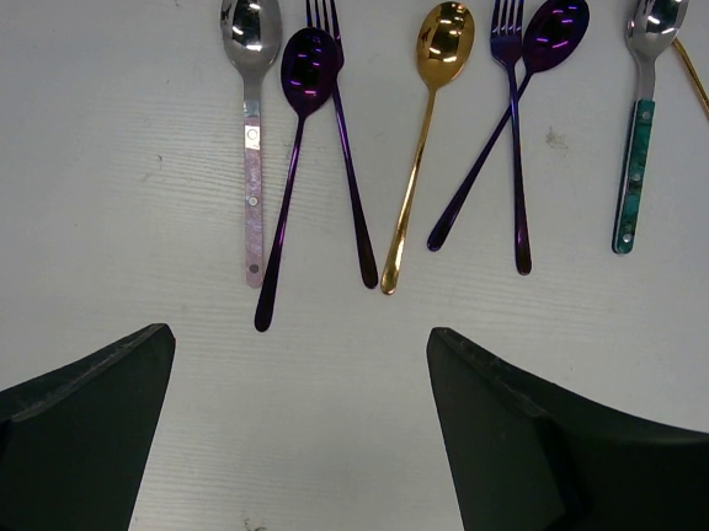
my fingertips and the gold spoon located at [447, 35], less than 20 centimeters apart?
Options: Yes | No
No
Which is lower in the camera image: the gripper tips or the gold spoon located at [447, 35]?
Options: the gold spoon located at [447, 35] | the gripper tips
the gripper tips
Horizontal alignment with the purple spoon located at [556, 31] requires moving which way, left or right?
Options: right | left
right
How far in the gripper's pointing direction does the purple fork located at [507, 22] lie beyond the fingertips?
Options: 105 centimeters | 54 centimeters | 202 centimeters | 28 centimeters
28 centimeters
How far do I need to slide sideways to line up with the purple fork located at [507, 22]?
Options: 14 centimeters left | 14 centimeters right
14 centimeters right
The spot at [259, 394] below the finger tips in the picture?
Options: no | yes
yes
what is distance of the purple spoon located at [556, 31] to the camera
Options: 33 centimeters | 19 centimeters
33 centimeters
